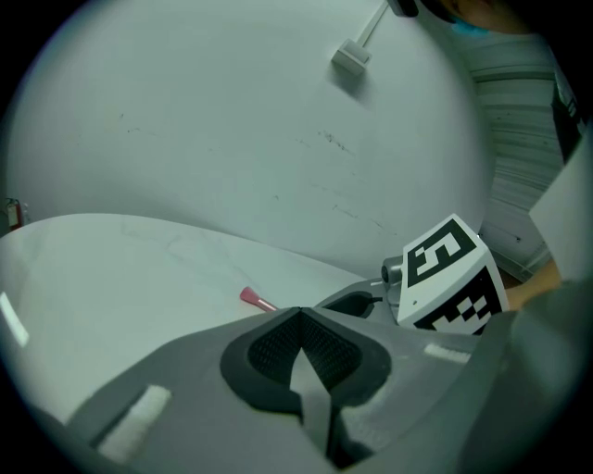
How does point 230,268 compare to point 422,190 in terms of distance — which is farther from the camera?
point 422,190

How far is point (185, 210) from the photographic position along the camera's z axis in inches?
10.99

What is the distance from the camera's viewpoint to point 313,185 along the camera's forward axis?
33.4 centimetres

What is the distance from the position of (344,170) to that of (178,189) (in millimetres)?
412

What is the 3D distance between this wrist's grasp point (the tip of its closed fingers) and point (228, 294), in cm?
12.6

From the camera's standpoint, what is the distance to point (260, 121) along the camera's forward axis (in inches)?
9.81

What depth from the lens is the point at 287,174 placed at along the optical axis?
1.016ft

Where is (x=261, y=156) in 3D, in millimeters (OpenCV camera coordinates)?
(-82, -182, 281)

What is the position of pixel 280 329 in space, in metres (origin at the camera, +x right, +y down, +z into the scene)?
(-0.011, 0.056, 0.076)

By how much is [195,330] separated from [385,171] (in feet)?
1.788

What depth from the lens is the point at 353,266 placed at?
1.559ft

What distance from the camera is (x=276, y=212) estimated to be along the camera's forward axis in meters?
0.338

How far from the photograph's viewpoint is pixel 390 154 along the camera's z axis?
1.135ft

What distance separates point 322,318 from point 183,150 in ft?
1.301

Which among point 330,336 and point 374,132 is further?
point 374,132

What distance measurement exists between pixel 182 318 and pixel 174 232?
0.204 metres

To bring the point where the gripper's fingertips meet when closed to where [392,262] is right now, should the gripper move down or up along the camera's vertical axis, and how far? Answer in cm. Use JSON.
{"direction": "up", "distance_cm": 3.2}

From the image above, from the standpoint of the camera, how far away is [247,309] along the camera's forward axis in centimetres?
16.7

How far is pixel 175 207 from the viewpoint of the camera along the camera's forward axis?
270 millimetres

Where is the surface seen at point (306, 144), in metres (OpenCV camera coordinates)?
(0.018, -0.219, 0.292)

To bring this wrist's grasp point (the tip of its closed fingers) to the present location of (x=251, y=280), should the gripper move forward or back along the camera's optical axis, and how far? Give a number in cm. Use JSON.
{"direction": "forward", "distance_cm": 11.2}

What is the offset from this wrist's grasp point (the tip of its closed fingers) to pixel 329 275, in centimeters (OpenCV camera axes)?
(7.4, 4.6, 24.9)

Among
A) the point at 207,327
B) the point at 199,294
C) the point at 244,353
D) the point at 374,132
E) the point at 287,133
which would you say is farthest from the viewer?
the point at 374,132

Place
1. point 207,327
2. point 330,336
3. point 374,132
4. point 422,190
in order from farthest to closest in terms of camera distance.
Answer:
point 422,190, point 374,132, point 207,327, point 330,336

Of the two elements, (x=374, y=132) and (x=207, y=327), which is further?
(x=374, y=132)

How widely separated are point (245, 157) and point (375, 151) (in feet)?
1.154

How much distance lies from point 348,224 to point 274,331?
0.383m
